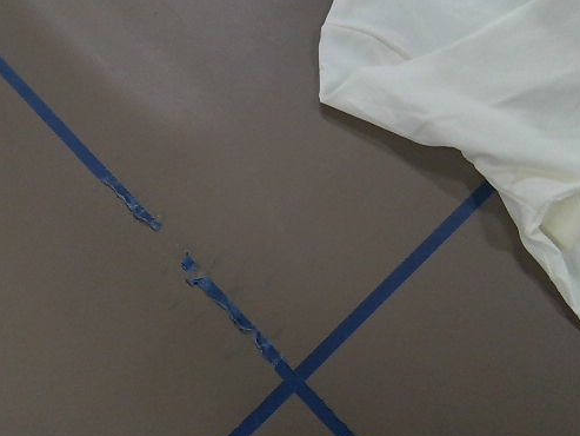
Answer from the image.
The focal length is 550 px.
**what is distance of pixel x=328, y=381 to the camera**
0.357 metres.

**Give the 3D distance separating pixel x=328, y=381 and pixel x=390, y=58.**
0.244 metres.

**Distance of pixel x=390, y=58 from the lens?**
0.426 metres.

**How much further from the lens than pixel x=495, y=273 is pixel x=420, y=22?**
0.060 metres.

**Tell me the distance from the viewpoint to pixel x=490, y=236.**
0.384 metres.

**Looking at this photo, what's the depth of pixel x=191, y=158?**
0.408 metres.

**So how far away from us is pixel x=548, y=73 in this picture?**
0.416 metres.

